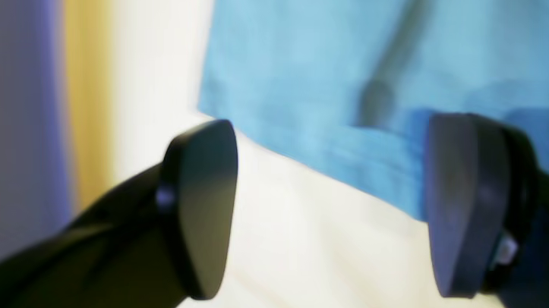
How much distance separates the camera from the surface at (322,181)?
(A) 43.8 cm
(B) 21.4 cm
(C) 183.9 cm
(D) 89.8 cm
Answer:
B
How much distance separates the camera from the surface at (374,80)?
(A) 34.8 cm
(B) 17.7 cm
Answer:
B
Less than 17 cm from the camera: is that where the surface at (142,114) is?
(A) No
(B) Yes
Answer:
A
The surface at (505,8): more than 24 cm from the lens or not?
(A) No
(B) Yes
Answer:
A
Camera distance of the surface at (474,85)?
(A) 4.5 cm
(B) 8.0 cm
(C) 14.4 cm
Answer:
C
